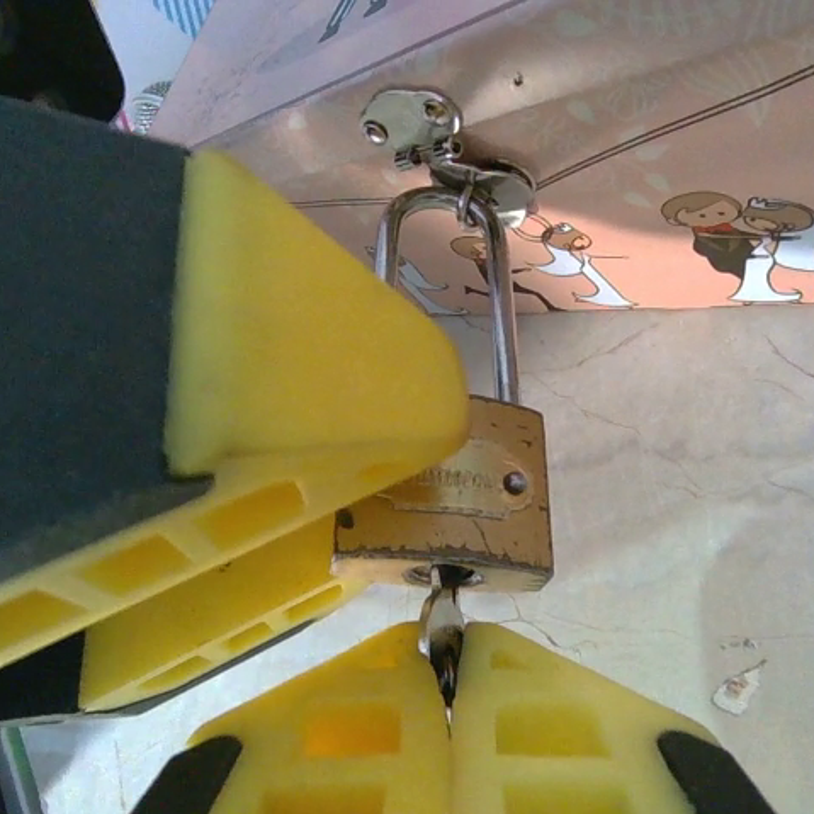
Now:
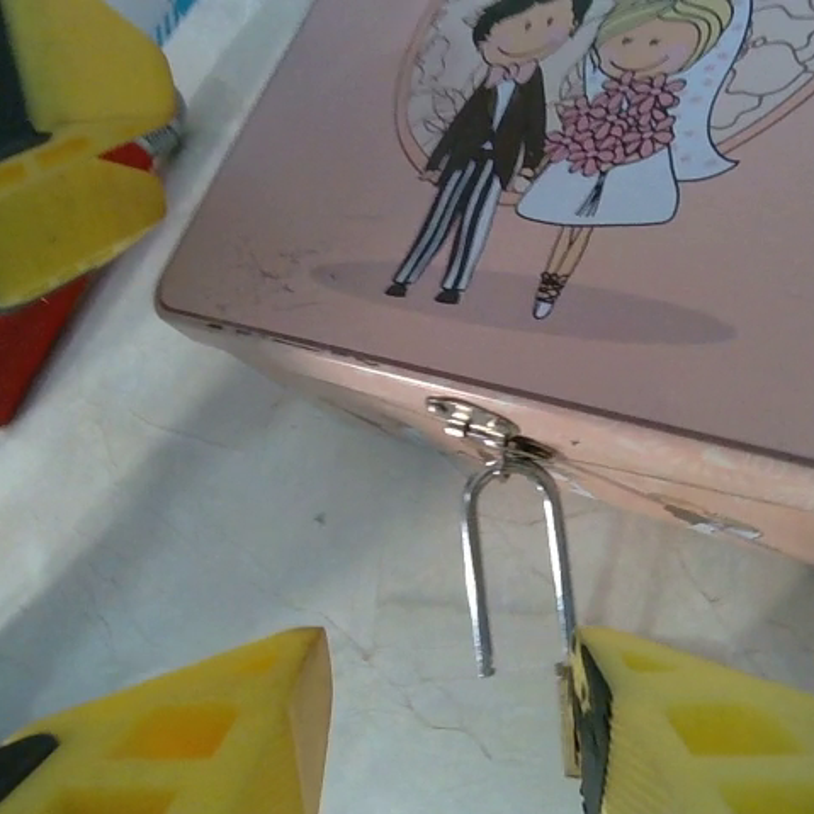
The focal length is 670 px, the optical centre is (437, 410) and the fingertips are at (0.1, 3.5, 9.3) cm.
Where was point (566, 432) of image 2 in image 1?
[501, 63]
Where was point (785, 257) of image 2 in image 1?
out of view
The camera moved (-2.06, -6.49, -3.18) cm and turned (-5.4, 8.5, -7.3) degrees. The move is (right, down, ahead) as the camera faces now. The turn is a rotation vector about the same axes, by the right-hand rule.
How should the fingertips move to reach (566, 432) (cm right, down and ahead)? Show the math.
Same point in image 1: (501, 63)
Lens distortion: small
With the camera's turn undone = (501, 63) rotated by (5.4, -8.5, 7.3) degrees = (452, -13)
Shift in y = -13 - 432 = -445 px
Pixels from centre = -13 - 410 = -423 px
Depth = (focal length · move down - pixels from centre · move ahead) / shift = (670 · (-6.49) - (-423) · (-3.18)) / (-445) = (-4348.3 - 1345.14) / (-445) = -5693.44 / (-445) = 12.8 cm
Right of the camera = (x - centre x) · depth / focal length = (566 - 437) · 12.8 / 670 = 2.5 cm
Down from the camera = (y - centre y) · depth / focal length = (432 - 410) · 12.8 / 670 = 0.4 cm
From the fingertips = (right, down, depth) - fingertips = (2.5, 0.4, 12.8) - (0.1, 3.5, 9.3) = (2.4, -3.1, 3.5) cm
If I closed now, would that point be between the fingertips? no
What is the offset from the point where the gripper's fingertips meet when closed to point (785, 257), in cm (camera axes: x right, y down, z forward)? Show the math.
Same point in image 1: out of view, so can't triangulate
Estimated depth ≈ 11.3 cm
Right of the camera = (x - centre x) · depth / focal length = (785 - 437) · 11.3 / 670 = 5.9 cm
Down from the camera = (y - centre y) · depth / focal length = (257 - 410) · 11.3 / 670 = -2.6 cm
From the fingertips = (right, down, depth) - fingertips = (5.9, -2.6, 11.3) - (0.1, 3.5, 9.3) = (5.8, -6.1, 2.0) cm
If I closed now, would that point be between the fingertips? no
